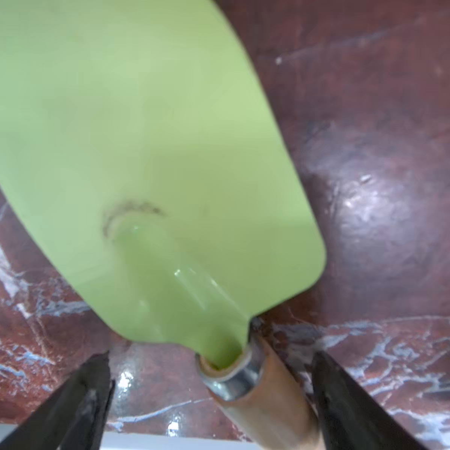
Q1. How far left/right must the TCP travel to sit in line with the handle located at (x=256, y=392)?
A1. right: 15 mm

